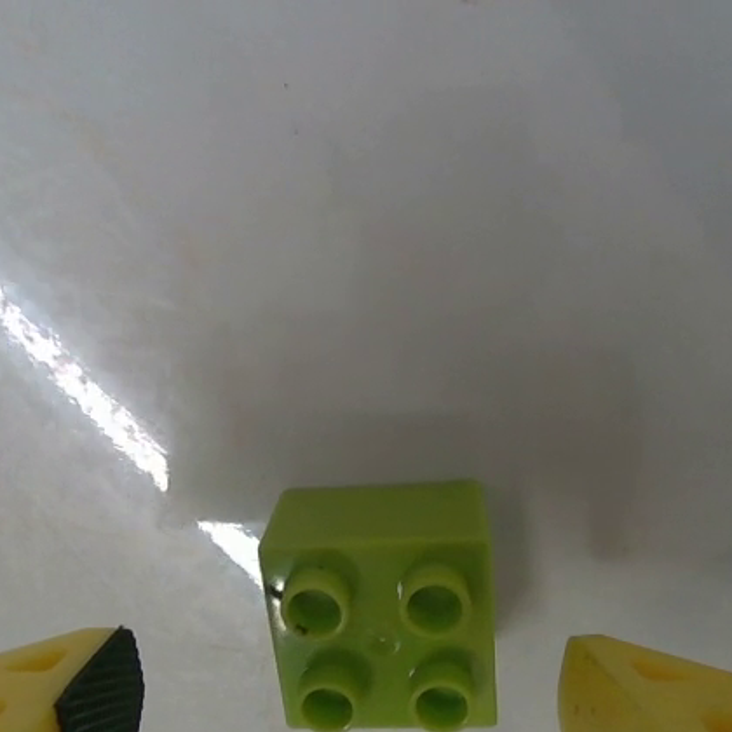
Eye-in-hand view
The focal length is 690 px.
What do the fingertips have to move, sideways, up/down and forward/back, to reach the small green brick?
Right: 0.004 meters / up: 0.012 meters / forward: 0.005 meters

